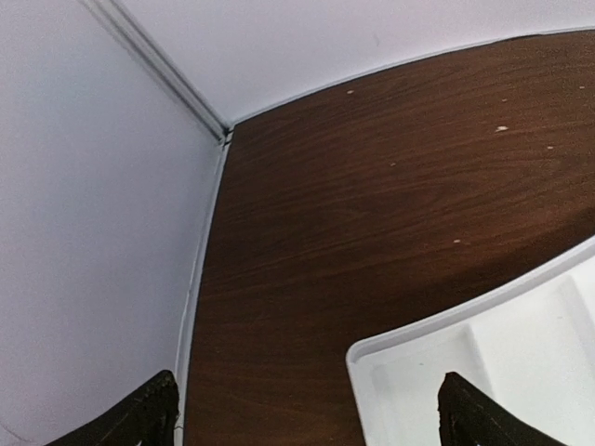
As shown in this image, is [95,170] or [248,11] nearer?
[95,170]

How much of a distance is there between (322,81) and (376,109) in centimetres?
14.4

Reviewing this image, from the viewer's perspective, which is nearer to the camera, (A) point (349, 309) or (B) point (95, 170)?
(A) point (349, 309)

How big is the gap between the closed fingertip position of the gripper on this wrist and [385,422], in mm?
144

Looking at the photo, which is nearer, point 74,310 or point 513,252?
point 513,252

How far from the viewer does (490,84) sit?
30.5cm

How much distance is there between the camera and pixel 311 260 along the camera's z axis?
297 millimetres

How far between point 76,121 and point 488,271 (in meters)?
0.443

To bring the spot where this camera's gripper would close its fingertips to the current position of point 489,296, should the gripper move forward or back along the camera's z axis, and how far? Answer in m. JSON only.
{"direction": "forward", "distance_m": 0.080}

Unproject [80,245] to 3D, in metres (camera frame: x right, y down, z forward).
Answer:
(-0.232, 0.014, 0.264)

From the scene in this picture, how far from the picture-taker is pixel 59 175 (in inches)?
9.95

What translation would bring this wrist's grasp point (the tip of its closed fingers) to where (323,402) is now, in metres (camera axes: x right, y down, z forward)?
(0.013, 0.083, 0.131)

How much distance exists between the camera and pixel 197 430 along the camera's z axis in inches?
10.01

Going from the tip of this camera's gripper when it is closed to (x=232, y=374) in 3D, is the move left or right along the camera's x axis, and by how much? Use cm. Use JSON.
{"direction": "left", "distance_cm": 7.1}

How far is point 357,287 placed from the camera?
263mm

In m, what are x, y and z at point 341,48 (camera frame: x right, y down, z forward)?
(0.053, -0.273, 0.411)

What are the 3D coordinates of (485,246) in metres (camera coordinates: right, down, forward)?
(0.147, 0.012, 0.227)

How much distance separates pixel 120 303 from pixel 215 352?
4.60 inches

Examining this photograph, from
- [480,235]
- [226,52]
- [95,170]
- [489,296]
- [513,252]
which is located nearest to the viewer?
[489,296]

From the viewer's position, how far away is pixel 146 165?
37.7 cm

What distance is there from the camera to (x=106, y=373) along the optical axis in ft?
0.804

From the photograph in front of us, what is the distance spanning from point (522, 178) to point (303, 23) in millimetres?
350

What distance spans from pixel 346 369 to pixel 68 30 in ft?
1.647

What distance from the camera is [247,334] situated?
11.29 inches

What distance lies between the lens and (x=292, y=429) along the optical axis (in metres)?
0.222

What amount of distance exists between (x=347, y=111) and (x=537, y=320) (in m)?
0.327

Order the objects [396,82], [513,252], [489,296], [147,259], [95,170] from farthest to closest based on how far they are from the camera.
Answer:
[396,82]
[147,259]
[95,170]
[513,252]
[489,296]
